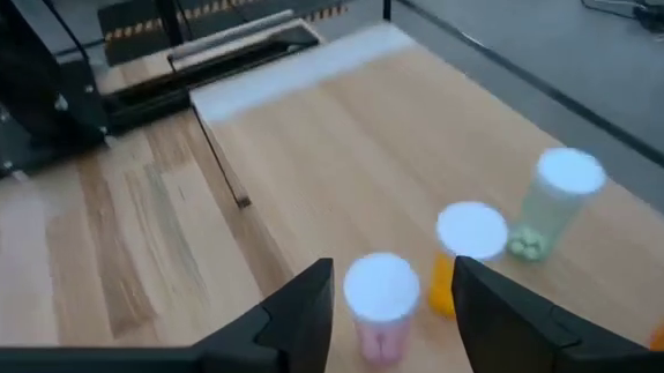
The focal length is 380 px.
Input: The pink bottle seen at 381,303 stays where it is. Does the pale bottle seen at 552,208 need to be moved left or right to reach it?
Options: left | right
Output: left
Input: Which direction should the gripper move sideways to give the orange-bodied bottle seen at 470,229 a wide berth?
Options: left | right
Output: left
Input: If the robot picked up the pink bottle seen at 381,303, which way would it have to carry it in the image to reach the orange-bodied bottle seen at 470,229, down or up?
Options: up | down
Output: up
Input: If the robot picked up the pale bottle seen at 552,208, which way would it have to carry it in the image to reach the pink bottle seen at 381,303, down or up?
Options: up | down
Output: down
